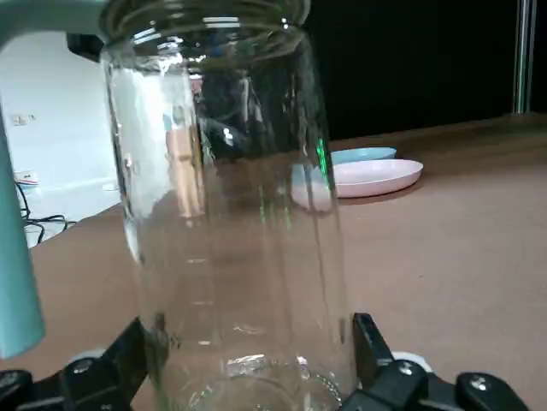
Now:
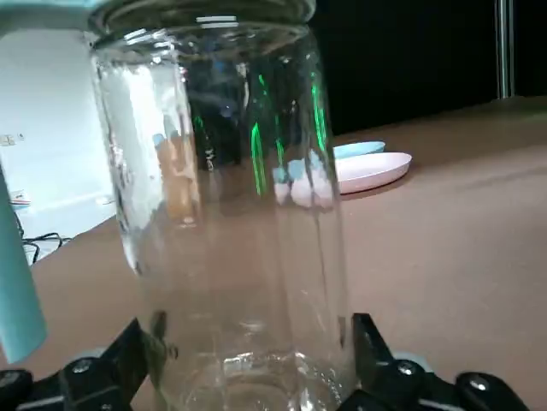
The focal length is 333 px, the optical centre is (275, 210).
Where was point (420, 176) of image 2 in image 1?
[431, 185]
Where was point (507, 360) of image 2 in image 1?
[515, 378]
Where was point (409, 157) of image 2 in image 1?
[421, 165]
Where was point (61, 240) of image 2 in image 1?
[67, 222]
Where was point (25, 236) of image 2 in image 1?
[30, 216]
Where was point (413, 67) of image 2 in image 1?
[429, 75]
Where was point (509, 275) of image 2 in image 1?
[519, 291]
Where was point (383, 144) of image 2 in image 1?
[394, 150]
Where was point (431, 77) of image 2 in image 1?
[446, 86]
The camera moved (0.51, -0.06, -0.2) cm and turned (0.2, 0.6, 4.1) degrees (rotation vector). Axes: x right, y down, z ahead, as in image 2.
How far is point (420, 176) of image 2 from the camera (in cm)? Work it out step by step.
In image 1: (431, 185)
Lens distortion: small
Without the rotation = (431, 185) rotated by (-0.2, -0.6, -4.1) degrees = (425, 175)
Parallax in x = 425 - 420 = 5 px, too small to triangulate
Depth by eye ≈ 45.7 cm
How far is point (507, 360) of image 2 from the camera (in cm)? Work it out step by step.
In image 1: (515, 378)
Lens distortion: small
Without the rotation = (515, 378) rotated by (-0.2, -0.6, -4.1) degrees = (521, 361)
Parallax in x = 521 - 507 = 14 px
Pixels from centre = 521 - 275 = 246 px
Depth = (focal length × move right - pixels from centre × move ahead) / parallax = (333 × 0.51 - 246 × (-0.2)) / 14 = (169.83 - (-49.2)) / 14 = 219.03 / 14 = 15.6 cm
